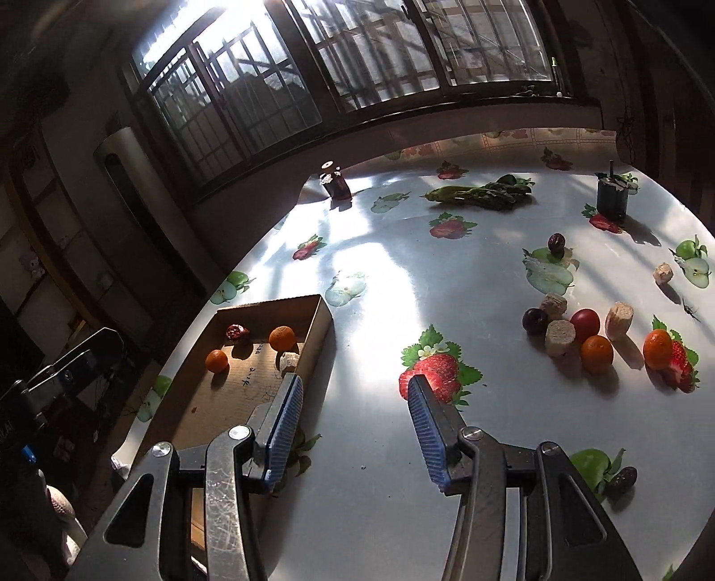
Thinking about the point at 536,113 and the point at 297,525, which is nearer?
the point at 297,525

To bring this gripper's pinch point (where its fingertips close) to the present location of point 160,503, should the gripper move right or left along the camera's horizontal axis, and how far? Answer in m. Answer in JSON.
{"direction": "left", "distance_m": 0.049}

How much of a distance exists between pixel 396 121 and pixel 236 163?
1.199m

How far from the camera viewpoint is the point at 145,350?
1449 millimetres

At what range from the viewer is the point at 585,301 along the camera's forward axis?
0.701ft

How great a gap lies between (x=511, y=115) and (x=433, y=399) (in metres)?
1.347

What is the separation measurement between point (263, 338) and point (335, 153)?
123.8 centimetres

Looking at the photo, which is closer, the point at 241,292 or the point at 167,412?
the point at 167,412

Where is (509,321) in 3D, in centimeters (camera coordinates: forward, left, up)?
(24.2, -15.6, -1.2)

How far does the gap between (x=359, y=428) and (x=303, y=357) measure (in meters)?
0.091

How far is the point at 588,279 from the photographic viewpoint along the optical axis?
0.227 meters

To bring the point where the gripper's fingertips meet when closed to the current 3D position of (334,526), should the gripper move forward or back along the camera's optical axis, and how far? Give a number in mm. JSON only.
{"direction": "forward", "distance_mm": 37}

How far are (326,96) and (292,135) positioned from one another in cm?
37.1

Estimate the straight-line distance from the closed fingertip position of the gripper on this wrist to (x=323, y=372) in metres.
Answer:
0.165

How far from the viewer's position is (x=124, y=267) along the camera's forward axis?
4.690 feet

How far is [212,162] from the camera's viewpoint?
1691 mm

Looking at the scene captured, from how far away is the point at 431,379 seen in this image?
0.235 m

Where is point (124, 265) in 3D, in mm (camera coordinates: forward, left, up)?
(1421, 1617, 304)

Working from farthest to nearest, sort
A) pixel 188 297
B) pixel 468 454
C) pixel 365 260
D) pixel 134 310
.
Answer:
pixel 188 297
pixel 134 310
pixel 365 260
pixel 468 454

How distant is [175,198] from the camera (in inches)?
65.70

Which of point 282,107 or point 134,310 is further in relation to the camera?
point 134,310

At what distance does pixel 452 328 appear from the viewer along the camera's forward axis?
265 mm

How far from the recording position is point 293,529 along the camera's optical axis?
17.1 cm

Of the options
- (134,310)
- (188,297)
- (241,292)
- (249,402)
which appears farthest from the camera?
(188,297)

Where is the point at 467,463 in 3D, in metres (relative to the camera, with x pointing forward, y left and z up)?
(0.065, -0.033, -0.045)

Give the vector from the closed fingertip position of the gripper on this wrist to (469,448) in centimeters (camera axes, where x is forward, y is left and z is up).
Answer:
(-6.1, -3.3, -0.5)

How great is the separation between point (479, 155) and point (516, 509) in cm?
67.3
